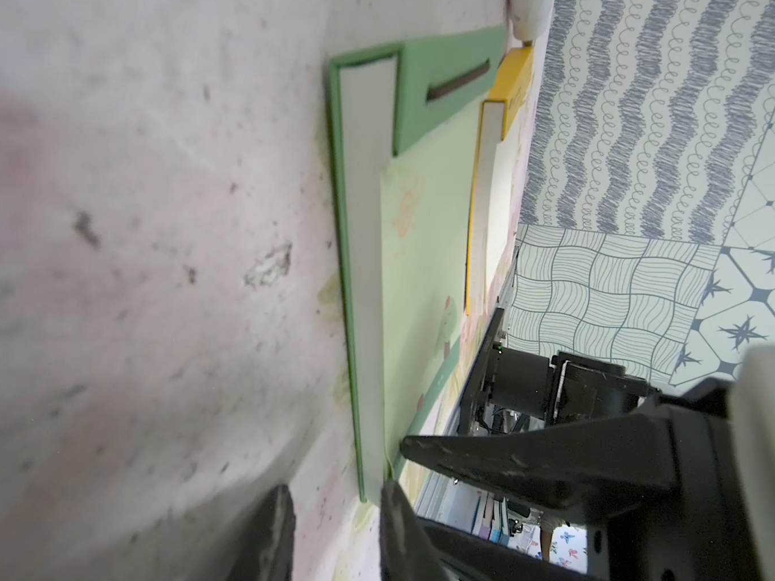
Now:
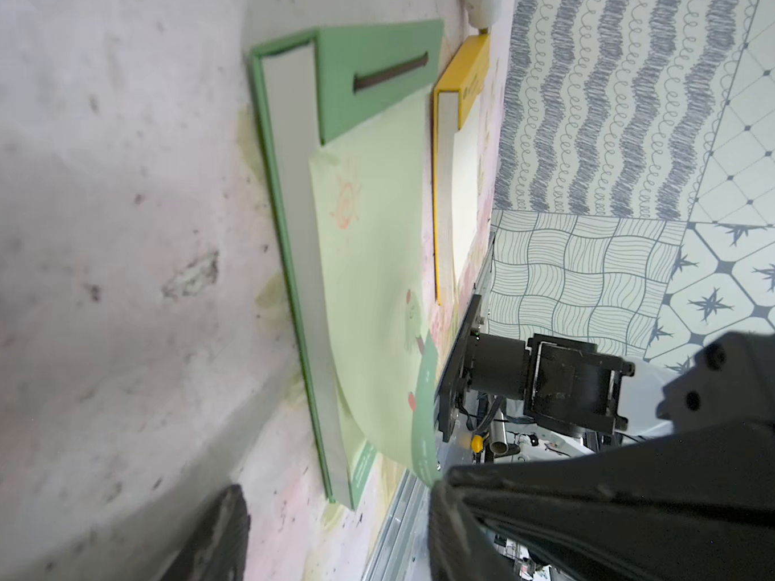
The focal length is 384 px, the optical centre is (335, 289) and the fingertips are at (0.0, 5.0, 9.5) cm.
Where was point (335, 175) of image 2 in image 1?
[399, 184]
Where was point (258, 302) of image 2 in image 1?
[319, 297]
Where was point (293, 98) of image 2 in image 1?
[370, 109]
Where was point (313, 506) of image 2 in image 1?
[347, 506]
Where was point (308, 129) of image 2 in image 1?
[381, 140]
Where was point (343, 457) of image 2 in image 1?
[378, 460]
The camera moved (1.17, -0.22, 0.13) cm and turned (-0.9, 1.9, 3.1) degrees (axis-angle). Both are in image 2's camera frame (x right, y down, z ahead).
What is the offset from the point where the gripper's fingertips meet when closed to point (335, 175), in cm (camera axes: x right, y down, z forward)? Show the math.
Match in image 1: (399, 184)
Lens distortion: small
Corrected for the turn = (399, 184) rotated by (0.9, -1.9, -3.1) degrees = (380, 175)
Shift in x = 380 - 335 = 45 px
Pixels from centre = 380 - 335 = 45 px
Depth = (focal length · move right - pixels from centre · move ahead) / shift = (384 · 1.17 - 45 · 0.13) / 45 = (449.28 - 5.85) / 45 = 443.43 / 45 = 9.9 cm
Right of the camera ≈ 0.0 cm
Down from the camera ≈ -2.7 cm
Offset = (right, down, depth) - fingertips = (0.0, -2.7, 9.9) - (0.0, 5.0, 9.5) = (0.0, -7.7, 0.4) cm
Would closing now pinch that exact spot? no
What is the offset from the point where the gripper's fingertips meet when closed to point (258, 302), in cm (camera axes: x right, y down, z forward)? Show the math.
Match in image 1: (319, 297)
Lens distortion: small
Corrected for the turn = (319, 297) rotated by (0.9, -1.9, -3.1) degrees = (307, 292)
Shift in x = 307 - 258 = 49 px
Pixels from centre = 307 - 335 = -28 px
Depth = (focal length · move right - pixels from centre · move ahead) / shift = (384 · 1.17 - (-28) · 0.13) / 49 = (449.28 - (-3.64)) / 49 = 452.92 / 49 = 9.2 cm
Right of the camera = (x - centre x) · depth / focal length = (258 - 335) · 9.2 / 384 = -1.8 cm
Down from the camera = (y - centre y) · depth / focal length = (302 - 289) · 9.2 / 384 = 0.3 cm
Offset = (right, down, depth) - fingertips = (-1.8, 0.3, 9.2) - (0.0, 5.0, 9.5) = (-1.8, -4.7, -0.3) cm
Would closing now pinch that exact spot? no
